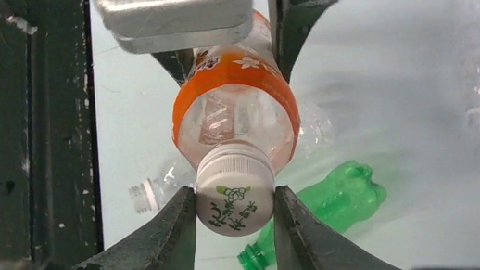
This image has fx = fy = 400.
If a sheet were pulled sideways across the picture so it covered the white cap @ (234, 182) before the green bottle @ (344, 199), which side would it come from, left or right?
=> Left.
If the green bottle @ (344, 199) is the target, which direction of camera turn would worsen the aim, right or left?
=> Left.
